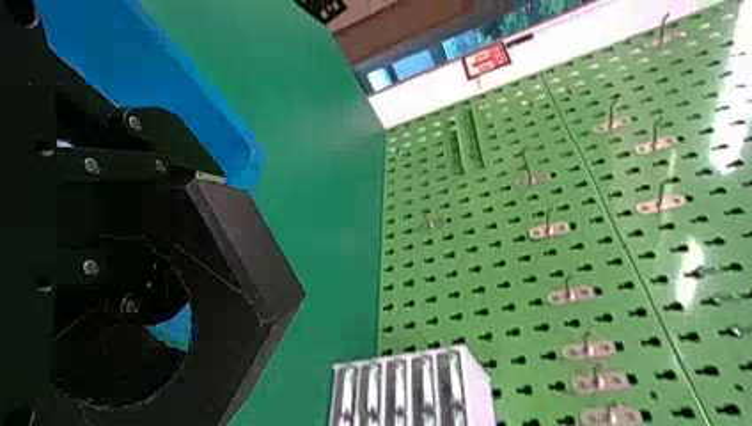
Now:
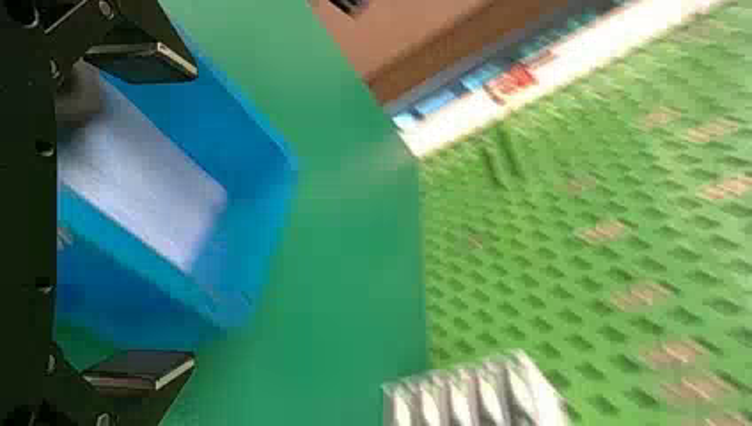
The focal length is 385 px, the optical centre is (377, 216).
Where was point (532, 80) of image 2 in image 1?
[505, 60]
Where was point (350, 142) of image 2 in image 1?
[315, 114]
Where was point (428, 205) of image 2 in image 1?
[390, 178]
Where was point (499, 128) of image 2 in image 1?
[466, 106]
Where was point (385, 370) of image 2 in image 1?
[335, 349]
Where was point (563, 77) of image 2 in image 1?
[533, 62]
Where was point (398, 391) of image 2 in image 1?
[348, 373]
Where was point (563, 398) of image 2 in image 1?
[493, 380]
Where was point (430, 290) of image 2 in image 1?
[385, 269]
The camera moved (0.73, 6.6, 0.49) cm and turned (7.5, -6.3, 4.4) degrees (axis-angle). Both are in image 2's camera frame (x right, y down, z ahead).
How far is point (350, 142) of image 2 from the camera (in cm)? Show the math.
Match in image 1: (315, 114)
Lens distortion: small
Without the rotation = (315, 114) rotated by (-7.5, 6.3, -4.4) degrees = (353, 171)
Shift in y = 171 - 142 = 29 px
Pixels from centre = 171 - 216 = -45 px
Depth = (focal length * move down - pixels from centre * move ahead) / shift = (385 * 6.6 - (-45) * 0.49) / 29 = (2541 - (-22.05)) / 29 = 2563.05 / 29 = 88.4 cm
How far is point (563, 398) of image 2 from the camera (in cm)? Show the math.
Match in image 1: (493, 380)
Lens distortion: small
Without the rotation = (493, 380) rotated by (-7.5, 6.3, -4.4) degrees = (567, 440)
Shift in y = 440 - 398 = 42 px
Pixels from centre = 440 - 216 = 224 px
Depth = (focal length * move down - pixels from centre * move ahead) / shift = (385 * 6.6 - 224 * 0.49) / 42 = (2541 - 109.76) / 42 = 2431.24 / 42 = 57.9 cm
